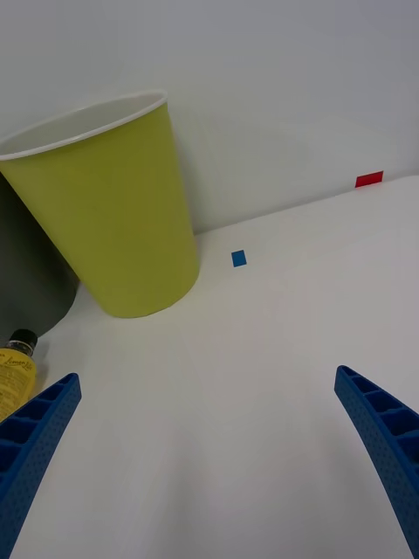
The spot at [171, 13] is 294 mm above the table.
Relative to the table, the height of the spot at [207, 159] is 117 mm.
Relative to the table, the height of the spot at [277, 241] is 0 mm.
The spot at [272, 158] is 91 mm above the table.
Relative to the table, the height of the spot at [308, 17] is 251 mm.
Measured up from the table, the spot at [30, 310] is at 43 mm.
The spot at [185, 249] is 56 mm above the table.
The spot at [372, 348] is 0 mm above the table.
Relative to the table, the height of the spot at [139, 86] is 234 mm.
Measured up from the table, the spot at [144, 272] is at 65 mm.
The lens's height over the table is 281 mm.
